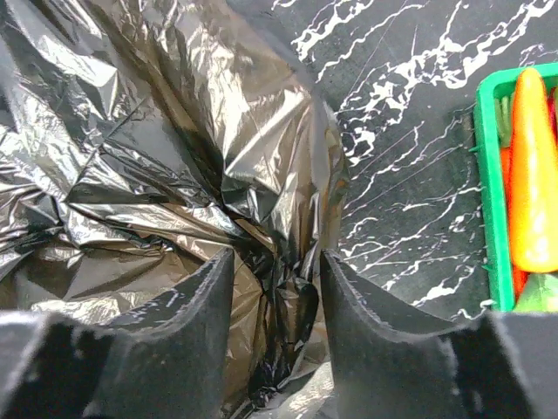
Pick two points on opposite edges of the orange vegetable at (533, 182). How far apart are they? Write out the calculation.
Actual span ≈ 17.5 cm
Edges: (533, 69), (533, 271)
Apparent span = 271 − 69 = 202 px
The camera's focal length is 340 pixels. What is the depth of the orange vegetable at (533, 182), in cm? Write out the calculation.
Distance = focal length × actual span / apparent span = 340 × 17.5 / 202 = 29.5 cm
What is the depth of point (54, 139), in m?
0.14
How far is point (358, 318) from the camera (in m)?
0.07
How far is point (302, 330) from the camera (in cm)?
13.3
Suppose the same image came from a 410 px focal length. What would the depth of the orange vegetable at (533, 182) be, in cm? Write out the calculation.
Distance = focal length × actual span / apparent span = 410 × 17.5 / 202 = 35.5 cm
